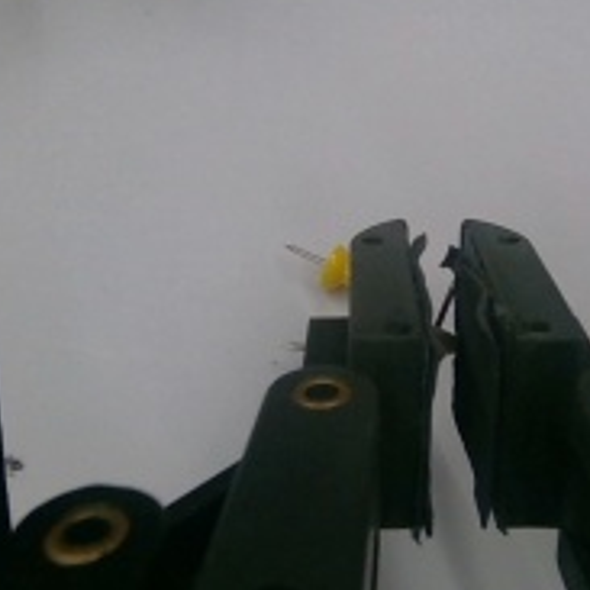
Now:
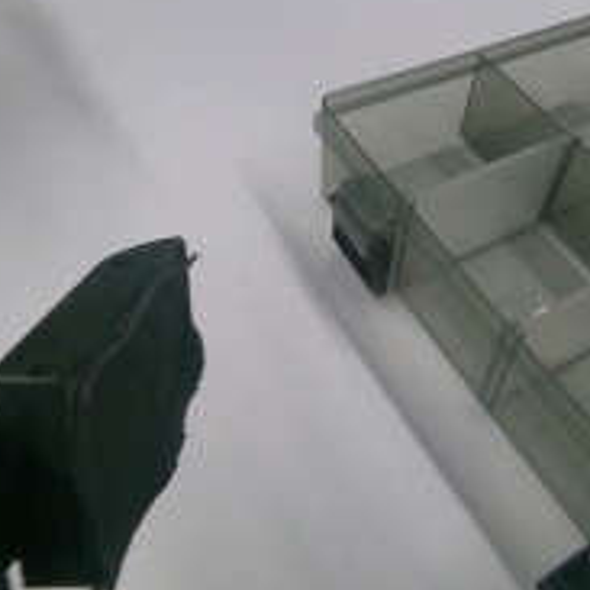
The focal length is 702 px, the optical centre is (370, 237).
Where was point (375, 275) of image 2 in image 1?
out of view
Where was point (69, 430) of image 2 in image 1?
on the gripper
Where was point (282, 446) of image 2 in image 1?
out of view
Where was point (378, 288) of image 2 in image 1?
out of view
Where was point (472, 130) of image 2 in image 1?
out of view
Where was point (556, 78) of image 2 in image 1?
out of view
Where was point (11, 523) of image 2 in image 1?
on the gripper
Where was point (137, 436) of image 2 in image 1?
on the gripper
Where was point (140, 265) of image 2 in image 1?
on the gripper
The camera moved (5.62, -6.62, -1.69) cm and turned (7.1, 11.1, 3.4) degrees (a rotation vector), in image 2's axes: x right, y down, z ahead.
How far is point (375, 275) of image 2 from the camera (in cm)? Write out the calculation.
Same point in image 1: out of view, so can't triangulate
Depth by eye ≈ 21.0 cm
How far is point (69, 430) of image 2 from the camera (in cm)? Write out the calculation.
Same point in image 1: it moves with the camera, so can't triangulate
Depth by eye ≈ 6.1 cm
